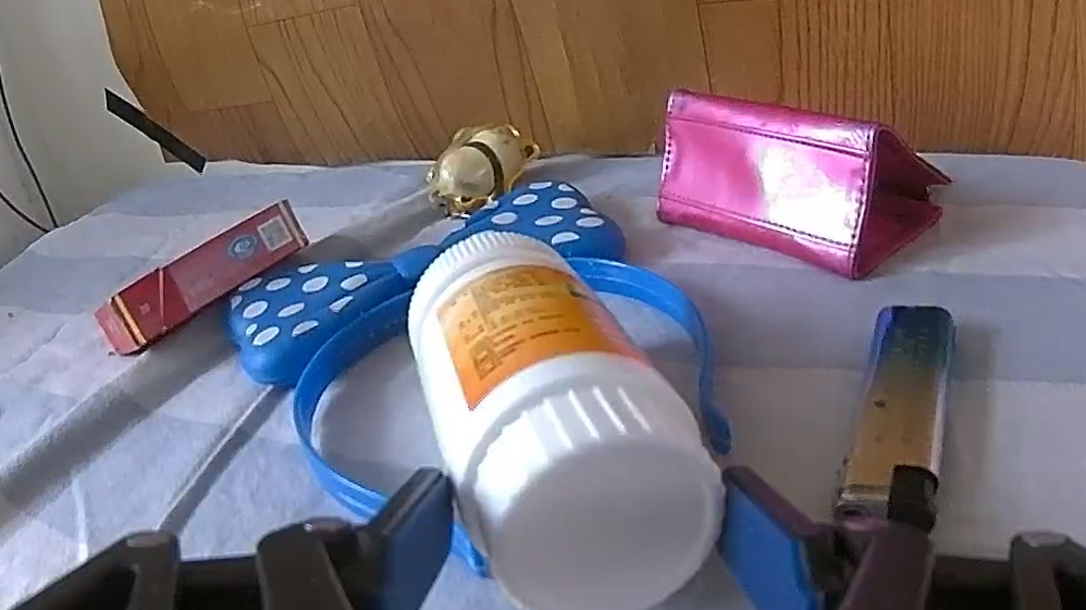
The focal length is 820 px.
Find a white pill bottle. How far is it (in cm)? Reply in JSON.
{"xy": [587, 480], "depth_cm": 12.0}
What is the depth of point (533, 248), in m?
0.185
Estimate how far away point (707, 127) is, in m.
0.297
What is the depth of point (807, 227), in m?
0.267
